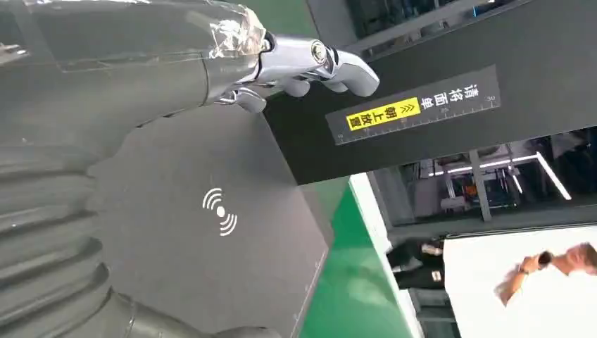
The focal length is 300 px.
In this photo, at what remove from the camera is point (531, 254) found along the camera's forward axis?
7.666 ft

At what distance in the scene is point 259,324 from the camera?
34.9 centimetres
